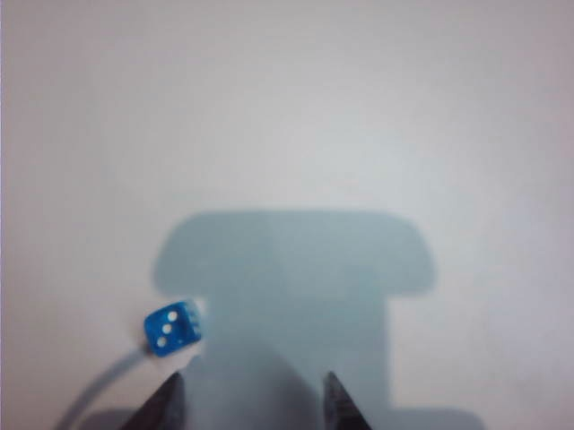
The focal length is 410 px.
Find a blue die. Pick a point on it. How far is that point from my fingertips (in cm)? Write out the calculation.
Where the fingertips would meet: pixel (254, 372), depth ≈ 9.6 cm
Blue die: pixel (172, 327), depth ≈ 11.0 cm
Ahead = object depth - fingertip depth = 11.0 - 9.6 = 1.4 cm
Right of the fingertips ≈ -2.3 cm
Down from the fingertips ≈ -0.6 cm
Straight-line distance = √(ahead² + right² + down²) = √(1.4² + (-2.3)² + (-0.6)²) = 2.8 cm
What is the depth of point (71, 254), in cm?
12.7
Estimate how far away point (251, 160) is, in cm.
13.6
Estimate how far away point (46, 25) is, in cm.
15.3
